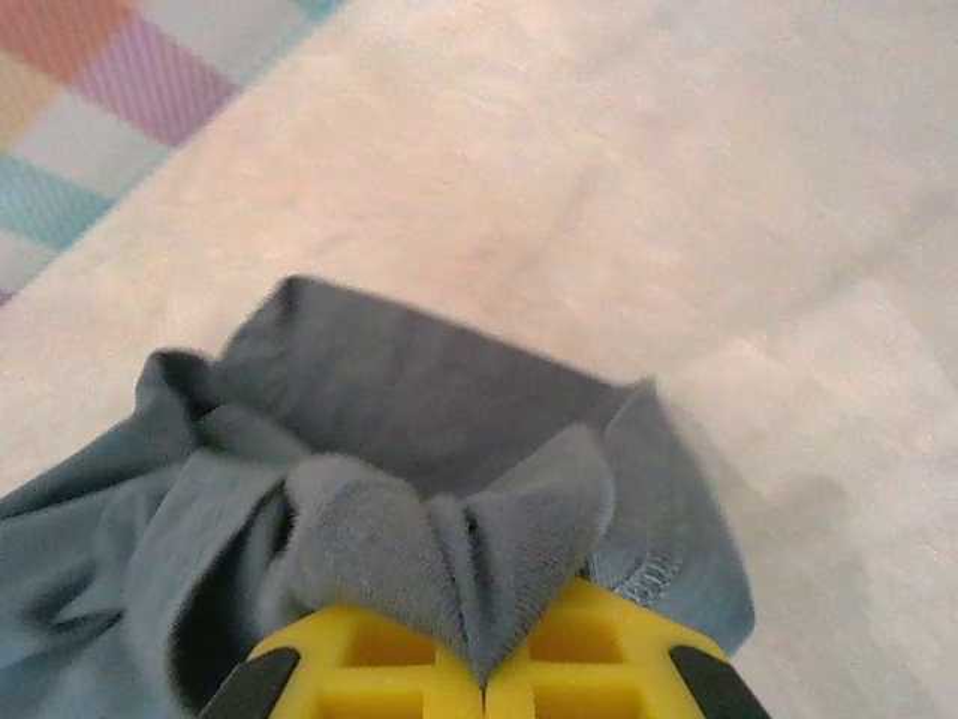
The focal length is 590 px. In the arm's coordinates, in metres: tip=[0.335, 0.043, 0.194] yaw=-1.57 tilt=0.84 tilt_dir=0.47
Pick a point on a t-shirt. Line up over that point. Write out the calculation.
T-shirt: pixel (451, 525)
Going straight down, the gripper lands at: (652, 547)
Offset right in the picture ≈ 0.003 m
Offset up in the picture ≈ 0.010 m
Picture right, in the arm's axes = (cos(yaw), sin(yaw)) = (cos(-1.57), sin(-1.57)) = (0.001, -1.000)
Picture up, in the arm's axes = (-sin(yaw), cos(yaw)) = (1.000, 0.001)
Move = offset right × picture right + offset up × picture up = 0.003 × (0.001, -1.000) + 0.010 × (1.000, 0.001) = (0.010, -0.003) m
Target = tip + move = (0.335, 0.043) + (0.010, -0.003) = (0.345, 0.040) m
Length of the move = √(0.010² + (-0.003)²) = 0.010 m
Lined up before the move (within 0.02 m)? 0.010 < 0.02, so yes
